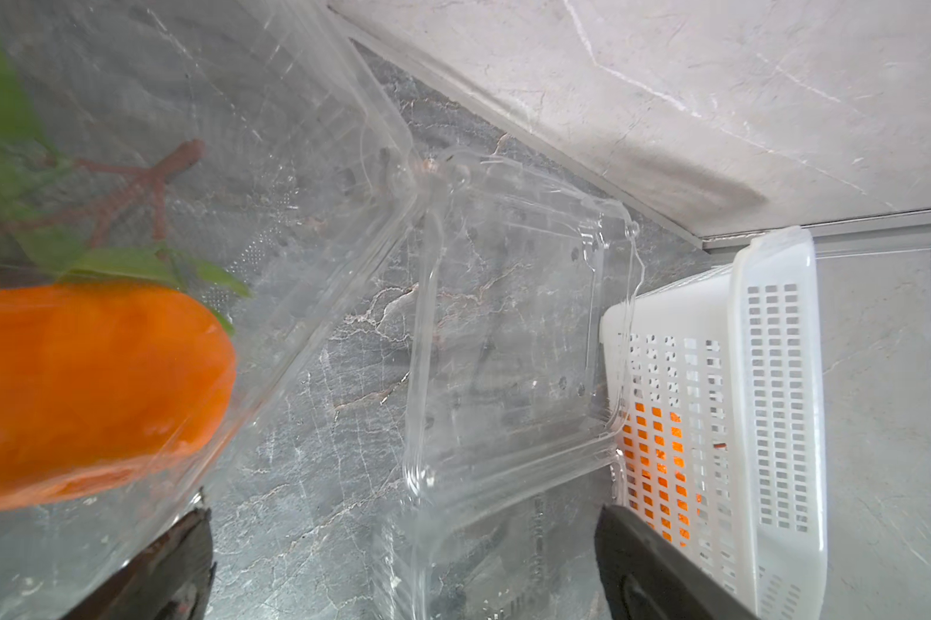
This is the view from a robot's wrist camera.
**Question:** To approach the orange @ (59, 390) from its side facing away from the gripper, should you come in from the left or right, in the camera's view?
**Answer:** Left.

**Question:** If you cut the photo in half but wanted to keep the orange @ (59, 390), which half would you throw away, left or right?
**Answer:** Right.

